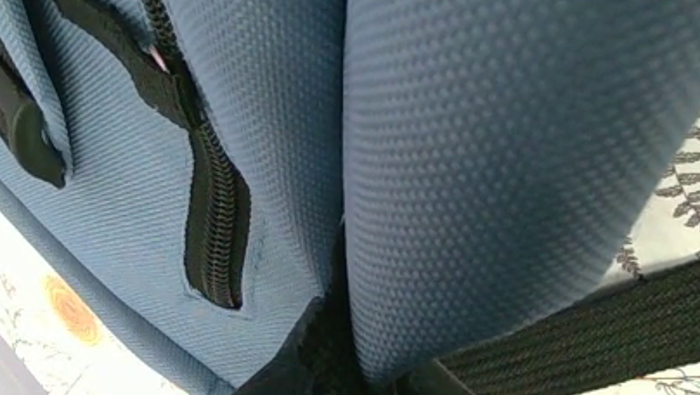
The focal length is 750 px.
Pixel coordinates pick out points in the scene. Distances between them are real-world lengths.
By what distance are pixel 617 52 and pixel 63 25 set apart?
0.14 metres

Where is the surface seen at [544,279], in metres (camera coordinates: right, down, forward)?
(0.025, 0.010, 0.094)

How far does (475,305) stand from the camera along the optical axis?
97 mm

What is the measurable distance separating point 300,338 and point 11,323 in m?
0.41

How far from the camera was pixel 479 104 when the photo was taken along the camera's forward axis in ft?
0.26

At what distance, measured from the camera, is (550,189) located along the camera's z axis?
0.277 feet

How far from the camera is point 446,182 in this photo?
0.09 meters

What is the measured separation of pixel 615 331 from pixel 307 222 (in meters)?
0.10

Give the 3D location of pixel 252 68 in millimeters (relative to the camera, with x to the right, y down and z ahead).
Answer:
(-13, -18, 104)

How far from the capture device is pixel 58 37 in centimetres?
18.2

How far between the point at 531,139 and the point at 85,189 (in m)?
0.18

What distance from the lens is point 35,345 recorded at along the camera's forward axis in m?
0.45

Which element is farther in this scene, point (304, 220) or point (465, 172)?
point (304, 220)

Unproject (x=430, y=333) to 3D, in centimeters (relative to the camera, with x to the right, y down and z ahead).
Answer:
(1.1, 1.9, 10.2)

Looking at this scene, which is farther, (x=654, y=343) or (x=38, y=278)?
(x=38, y=278)

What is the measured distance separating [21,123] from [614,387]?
6.82 inches

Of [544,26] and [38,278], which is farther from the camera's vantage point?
[38,278]

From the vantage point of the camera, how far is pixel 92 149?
8.21 inches

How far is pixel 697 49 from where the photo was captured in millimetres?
74

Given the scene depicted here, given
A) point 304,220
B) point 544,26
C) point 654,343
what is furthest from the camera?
point 654,343

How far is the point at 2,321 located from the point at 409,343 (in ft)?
1.42

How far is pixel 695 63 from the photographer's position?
7.5 cm

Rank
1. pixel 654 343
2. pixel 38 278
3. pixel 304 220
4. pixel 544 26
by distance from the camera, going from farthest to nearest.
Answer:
pixel 38 278 → pixel 654 343 → pixel 304 220 → pixel 544 26
